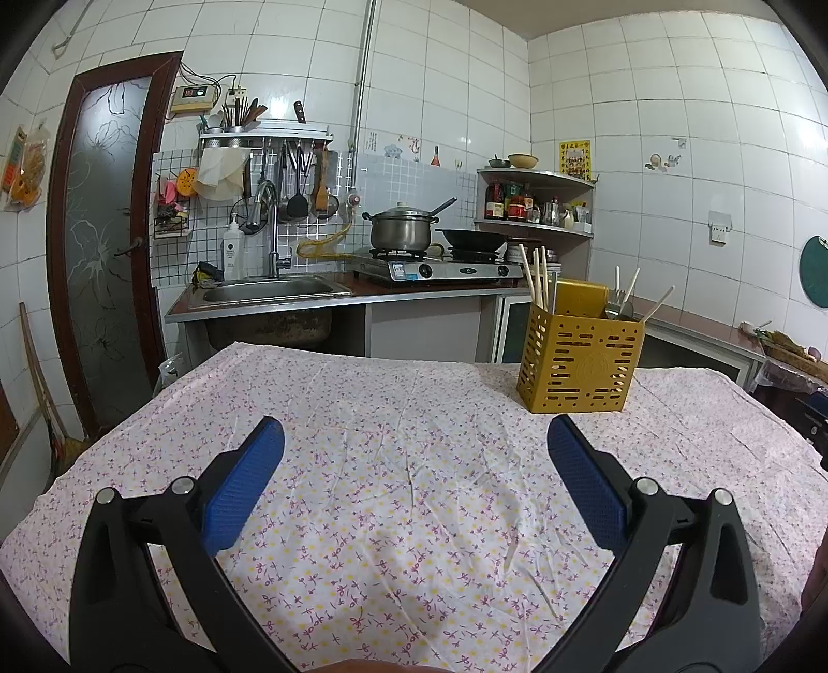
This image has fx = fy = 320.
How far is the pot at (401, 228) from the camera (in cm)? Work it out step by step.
Physical span ≈ 17.3 cm
Edge pixels: (409, 207), (413, 251)
Span in pixels = √((413 − 409)² + (251 − 207)²) = 44 px
Distance from the camera = focal length × physical span ÷ span in pixels = 320 × 17.3 ÷ 44 = 125.8 cm
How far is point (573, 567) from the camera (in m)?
0.16
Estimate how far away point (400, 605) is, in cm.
14.1
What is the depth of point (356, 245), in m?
1.50
